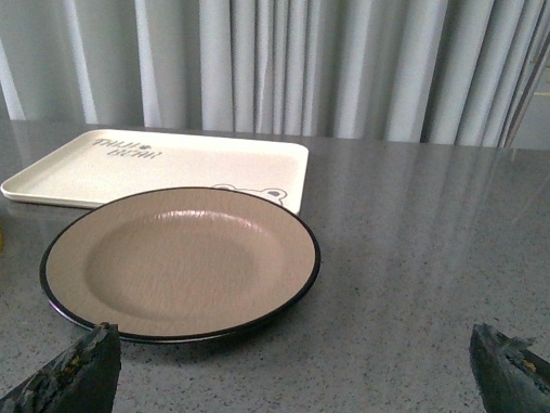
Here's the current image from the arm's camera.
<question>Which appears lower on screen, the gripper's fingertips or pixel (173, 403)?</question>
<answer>pixel (173, 403)</answer>
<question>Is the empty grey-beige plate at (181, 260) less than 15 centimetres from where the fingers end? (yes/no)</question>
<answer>no</answer>
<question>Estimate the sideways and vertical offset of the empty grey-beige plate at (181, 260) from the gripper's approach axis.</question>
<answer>left: 7.2 centimetres / down: 14.0 centimetres</answer>
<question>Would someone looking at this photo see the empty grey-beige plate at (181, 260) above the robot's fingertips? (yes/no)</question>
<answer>yes</answer>
